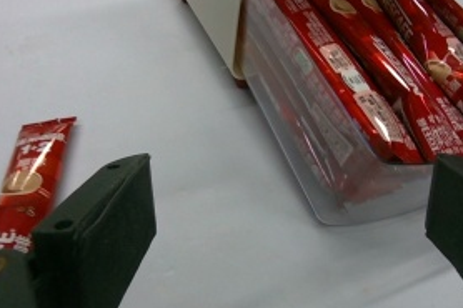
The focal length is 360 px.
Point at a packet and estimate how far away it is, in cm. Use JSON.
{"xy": [25, 195], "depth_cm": 14.5}
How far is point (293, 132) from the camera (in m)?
0.167
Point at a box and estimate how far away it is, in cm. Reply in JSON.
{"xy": [362, 190], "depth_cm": 14.1}
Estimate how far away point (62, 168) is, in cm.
17.1
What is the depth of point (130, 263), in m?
0.083
